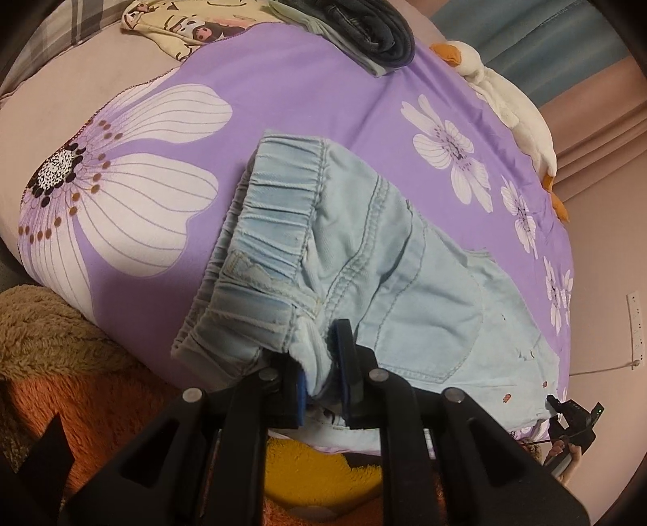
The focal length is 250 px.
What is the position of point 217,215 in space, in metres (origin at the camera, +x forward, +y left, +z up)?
(0.124, 0.058, 0.026)

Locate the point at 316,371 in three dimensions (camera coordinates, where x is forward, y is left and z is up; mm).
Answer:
(90, 3, -42)

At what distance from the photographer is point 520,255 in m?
0.381

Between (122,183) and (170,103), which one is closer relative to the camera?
(122,183)

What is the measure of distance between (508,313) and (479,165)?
0.312m

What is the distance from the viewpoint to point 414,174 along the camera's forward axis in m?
0.241

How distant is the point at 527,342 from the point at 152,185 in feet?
1.521

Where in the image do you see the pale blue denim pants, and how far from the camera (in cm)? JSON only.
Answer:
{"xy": [364, 259], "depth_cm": 13.3}

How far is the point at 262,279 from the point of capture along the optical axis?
0.092 meters

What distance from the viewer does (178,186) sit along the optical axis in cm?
11.7

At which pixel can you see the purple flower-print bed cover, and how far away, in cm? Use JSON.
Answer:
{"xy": [316, 101], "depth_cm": 19.8}

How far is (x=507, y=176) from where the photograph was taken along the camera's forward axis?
518 millimetres

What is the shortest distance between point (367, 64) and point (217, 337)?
407 mm

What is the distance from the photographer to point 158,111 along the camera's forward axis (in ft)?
0.377

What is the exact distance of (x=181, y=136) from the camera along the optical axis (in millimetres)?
124

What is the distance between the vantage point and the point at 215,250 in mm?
118

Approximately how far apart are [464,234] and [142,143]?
0.317 meters

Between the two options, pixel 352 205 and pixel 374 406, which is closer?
pixel 374 406

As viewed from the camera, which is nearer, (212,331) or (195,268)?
(212,331)
